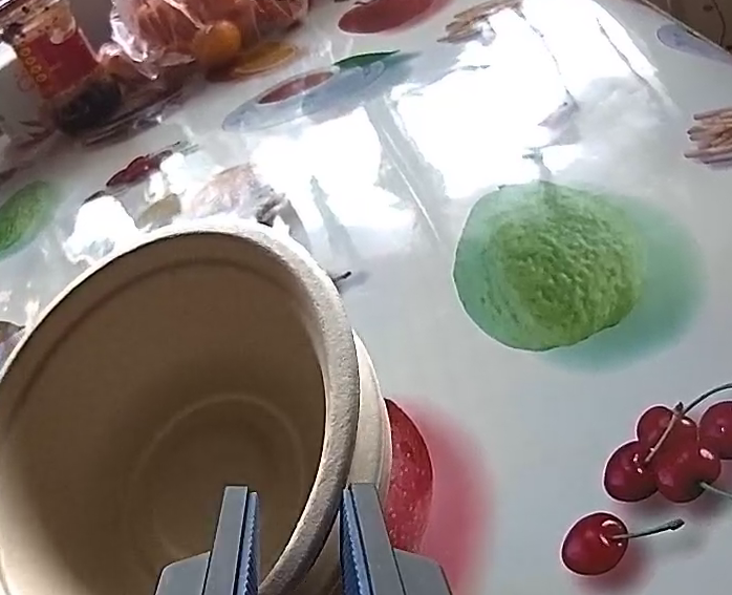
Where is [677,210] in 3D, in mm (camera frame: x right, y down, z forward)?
(122, -35, 229)

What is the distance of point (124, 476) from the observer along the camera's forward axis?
19.1cm

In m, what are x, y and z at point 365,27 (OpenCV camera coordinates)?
(0.004, -0.204, 0.460)

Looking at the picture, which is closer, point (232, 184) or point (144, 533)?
point (144, 533)

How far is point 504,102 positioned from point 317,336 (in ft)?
0.722

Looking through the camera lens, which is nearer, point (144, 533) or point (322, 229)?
point (144, 533)

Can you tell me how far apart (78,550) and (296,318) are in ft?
0.324

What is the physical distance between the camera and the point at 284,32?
506 mm

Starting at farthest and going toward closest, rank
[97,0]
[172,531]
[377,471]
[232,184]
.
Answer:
[97,0], [232,184], [172,531], [377,471]

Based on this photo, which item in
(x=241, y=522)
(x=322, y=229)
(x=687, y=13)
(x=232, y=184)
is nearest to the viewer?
(x=241, y=522)

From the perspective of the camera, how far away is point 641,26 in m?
0.323

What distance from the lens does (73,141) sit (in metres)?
0.497

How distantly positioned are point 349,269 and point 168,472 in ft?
0.387

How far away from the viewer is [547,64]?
32.7 cm

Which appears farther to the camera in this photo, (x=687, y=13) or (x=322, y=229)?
(x=687, y=13)

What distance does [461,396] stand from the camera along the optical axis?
21.0cm

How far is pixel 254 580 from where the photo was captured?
0.308ft

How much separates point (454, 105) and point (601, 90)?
0.262 ft

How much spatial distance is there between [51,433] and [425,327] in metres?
0.135

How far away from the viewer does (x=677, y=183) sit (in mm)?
238

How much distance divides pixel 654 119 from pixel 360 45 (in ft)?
0.770

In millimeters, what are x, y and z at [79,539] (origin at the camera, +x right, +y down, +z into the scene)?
(-87, 74, 173)

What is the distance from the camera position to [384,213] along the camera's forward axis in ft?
0.954
